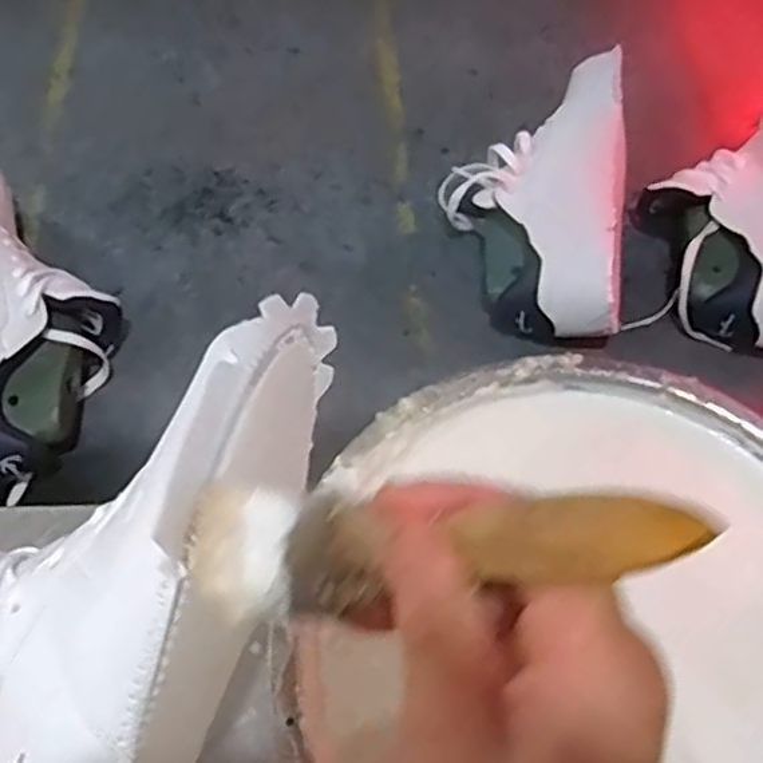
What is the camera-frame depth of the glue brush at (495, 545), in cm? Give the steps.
Edges: (187, 538), (714, 538)
Physical span across the view ≈ 13.6 cm
Span in the image = 714 - 187 = 527 px
Focal length ≈ 810 px
Depth = focal length * physical span / span in the image = 810 * 13.6 / 527 = 20.9 cm
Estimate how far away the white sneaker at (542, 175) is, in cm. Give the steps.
Edges: (589, 56), (589, 338)
Physical span across the view ≈ 23.2 cm
Span in the image = 338 - 56 = 282 px
Depth = focal length * physical span / span in the image = 810 * 23.2 / 282 = 66.6 cm
